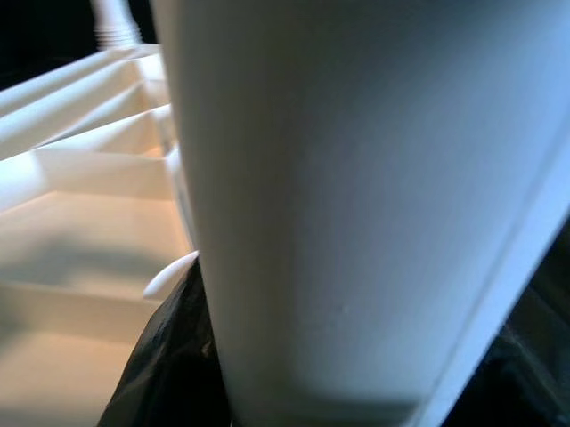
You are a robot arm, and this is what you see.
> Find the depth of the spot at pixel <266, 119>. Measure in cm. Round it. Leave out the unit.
5
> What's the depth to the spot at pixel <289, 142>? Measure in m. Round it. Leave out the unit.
0.05
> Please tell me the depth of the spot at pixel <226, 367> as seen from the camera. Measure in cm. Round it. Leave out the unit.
6
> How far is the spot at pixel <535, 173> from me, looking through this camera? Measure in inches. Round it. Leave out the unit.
2
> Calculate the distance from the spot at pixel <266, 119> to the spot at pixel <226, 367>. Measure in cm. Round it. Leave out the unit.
4
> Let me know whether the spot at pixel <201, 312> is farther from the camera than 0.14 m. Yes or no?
no
